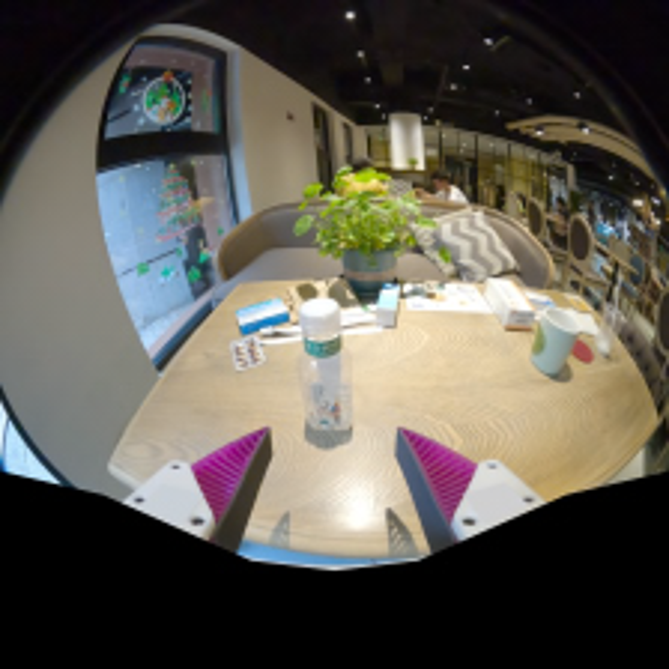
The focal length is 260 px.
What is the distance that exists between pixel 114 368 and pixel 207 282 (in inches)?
36.34

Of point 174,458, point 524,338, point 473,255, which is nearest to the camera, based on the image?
point 174,458

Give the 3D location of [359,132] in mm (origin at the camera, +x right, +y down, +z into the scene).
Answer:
(586, -4724, 4764)

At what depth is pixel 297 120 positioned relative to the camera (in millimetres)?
2176

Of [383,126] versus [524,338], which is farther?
[383,126]

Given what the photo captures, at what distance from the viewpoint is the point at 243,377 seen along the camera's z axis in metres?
0.407

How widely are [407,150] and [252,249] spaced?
430.7cm

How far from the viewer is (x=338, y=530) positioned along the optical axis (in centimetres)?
20.7

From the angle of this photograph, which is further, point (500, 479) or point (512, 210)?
point (512, 210)

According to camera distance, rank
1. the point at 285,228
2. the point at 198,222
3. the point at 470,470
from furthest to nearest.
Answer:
the point at 285,228 > the point at 198,222 > the point at 470,470

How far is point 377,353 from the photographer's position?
0.435 metres

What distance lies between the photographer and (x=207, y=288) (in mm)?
1441

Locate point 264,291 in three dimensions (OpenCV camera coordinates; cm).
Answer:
(-19.1, -11.5, 68.3)

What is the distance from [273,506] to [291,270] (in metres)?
1.157

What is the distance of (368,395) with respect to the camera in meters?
0.361

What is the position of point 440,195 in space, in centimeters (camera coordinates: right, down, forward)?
(117.1, -153.2, 243.6)

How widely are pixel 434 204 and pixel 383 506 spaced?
1606 millimetres

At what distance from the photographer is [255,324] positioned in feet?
1.645

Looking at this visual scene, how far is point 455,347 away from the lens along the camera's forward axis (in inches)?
16.99

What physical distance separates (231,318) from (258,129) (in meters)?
1.834

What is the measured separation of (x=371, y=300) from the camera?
57.6 centimetres

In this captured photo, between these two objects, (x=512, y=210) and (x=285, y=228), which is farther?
(x=512, y=210)

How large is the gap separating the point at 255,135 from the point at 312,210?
0.870 metres
